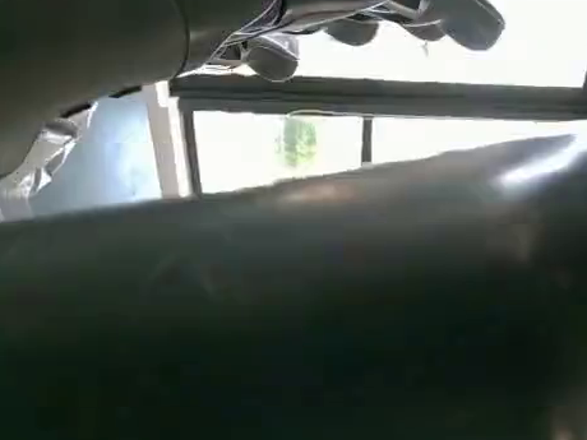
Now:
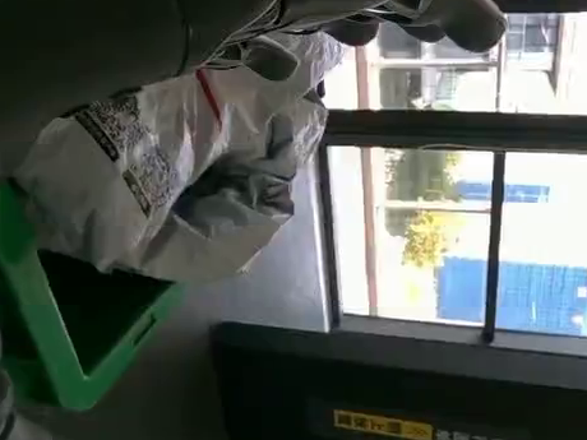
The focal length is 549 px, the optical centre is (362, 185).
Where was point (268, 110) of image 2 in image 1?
hidden
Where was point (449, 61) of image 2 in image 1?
hidden
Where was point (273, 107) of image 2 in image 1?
hidden
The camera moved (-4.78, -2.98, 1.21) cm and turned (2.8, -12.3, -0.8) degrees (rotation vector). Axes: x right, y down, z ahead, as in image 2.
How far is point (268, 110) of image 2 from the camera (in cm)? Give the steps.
Match in image 1: hidden, so can't triangulate
Depth ≈ 30.6 cm
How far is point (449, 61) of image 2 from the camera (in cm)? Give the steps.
Match in image 1: hidden, so can't triangulate
Depth ≈ 212.2 cm
